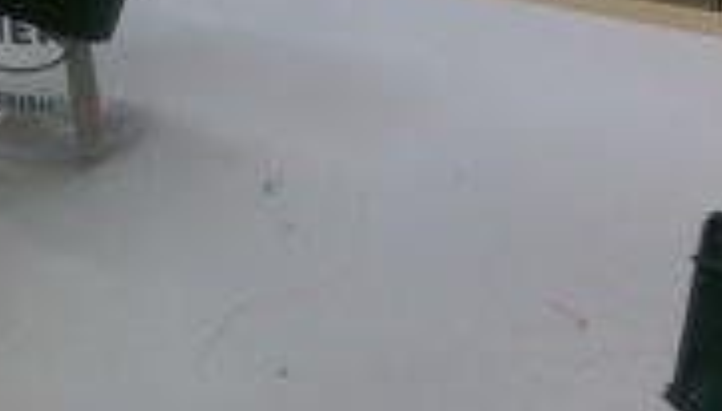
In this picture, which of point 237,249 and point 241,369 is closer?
point 241,369

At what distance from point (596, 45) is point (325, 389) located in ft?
0.832

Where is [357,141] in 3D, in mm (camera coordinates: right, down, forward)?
(-2, -23, 311)

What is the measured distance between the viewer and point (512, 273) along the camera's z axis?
24.8cm

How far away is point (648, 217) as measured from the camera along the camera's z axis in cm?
27.9

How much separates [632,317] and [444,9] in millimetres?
237

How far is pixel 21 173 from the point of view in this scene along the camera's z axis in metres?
0.277

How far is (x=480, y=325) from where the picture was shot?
22.7 cm

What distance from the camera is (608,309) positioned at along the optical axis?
0.779 ft

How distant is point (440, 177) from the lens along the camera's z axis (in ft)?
0.959

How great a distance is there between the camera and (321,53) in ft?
1.242

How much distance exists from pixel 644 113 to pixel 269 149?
142 mm

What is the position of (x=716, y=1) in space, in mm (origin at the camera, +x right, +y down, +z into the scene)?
(543, -319, 1462)

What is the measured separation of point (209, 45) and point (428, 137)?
0.400 ft

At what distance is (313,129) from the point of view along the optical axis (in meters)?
0.315

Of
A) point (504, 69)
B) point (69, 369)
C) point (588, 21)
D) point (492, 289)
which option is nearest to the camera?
point (69, 369)

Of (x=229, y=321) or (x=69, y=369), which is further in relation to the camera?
(x=229, y=321)

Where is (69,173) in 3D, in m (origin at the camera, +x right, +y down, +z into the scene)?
(-0.097, -0.011, 0.278)

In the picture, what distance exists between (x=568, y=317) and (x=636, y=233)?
50 mm

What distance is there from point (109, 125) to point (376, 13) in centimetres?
18.4

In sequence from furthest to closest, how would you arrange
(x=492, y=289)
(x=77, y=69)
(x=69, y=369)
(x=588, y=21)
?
(x=588, y=21), (x=77, y=69), (x=492, y=289), (x=69, y=369)

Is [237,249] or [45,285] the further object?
[237,249]

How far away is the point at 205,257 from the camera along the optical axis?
0.800 feet
